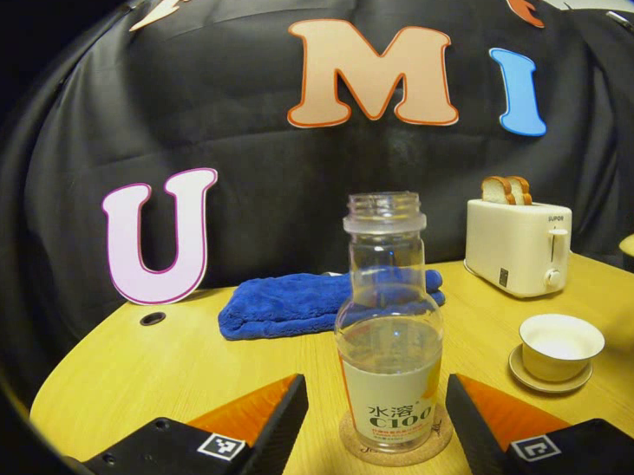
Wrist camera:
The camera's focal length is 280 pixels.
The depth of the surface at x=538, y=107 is 432 mm.
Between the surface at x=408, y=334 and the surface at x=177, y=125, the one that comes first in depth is the surface at x=408, y=334.
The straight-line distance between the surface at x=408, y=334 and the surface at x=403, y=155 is 451 mm.
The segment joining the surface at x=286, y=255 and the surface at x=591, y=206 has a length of 752 mm.
